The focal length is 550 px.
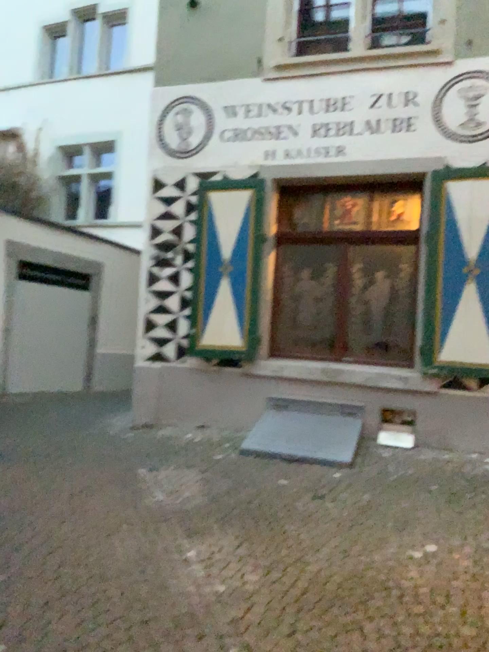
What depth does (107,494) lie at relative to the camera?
12.5 ft

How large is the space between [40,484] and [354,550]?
219 cm

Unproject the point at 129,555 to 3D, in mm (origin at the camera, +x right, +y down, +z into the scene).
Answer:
(-606, 1260, 2906)

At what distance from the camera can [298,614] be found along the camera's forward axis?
242 centimetres

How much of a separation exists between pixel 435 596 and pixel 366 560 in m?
0.44

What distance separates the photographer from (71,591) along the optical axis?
2467 mm

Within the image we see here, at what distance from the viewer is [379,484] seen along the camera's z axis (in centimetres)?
418

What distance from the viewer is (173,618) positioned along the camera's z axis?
2.34 m

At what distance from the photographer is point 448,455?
4848 mm

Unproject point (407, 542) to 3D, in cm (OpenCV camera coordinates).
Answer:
(95, 129, 315)

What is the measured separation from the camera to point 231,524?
3.42 metres

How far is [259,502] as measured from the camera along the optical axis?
3.82 metres

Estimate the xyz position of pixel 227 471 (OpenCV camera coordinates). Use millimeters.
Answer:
(-139, 1252, 4480)

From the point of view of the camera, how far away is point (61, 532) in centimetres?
309
